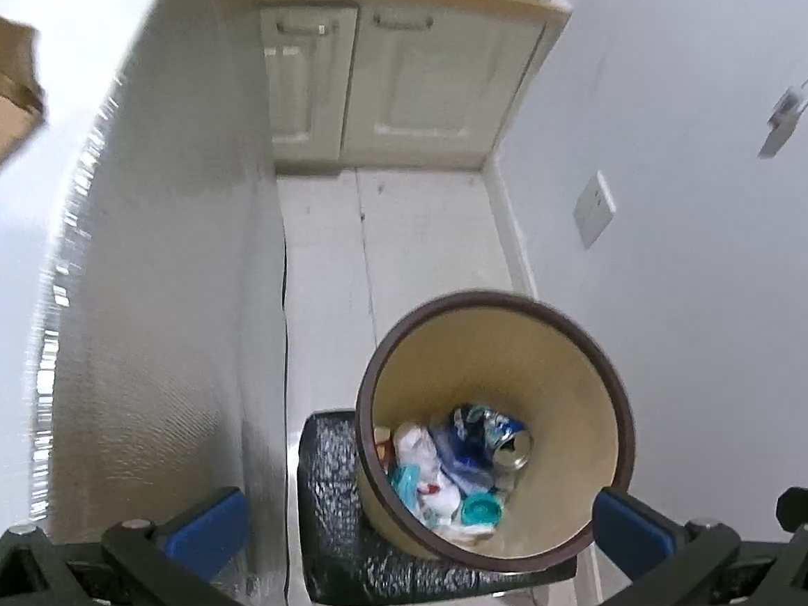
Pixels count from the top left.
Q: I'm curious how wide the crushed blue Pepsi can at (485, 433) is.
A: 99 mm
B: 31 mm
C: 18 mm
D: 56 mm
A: D
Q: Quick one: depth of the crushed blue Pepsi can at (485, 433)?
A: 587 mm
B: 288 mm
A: A
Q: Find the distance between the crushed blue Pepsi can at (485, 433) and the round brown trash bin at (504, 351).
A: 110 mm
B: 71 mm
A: A
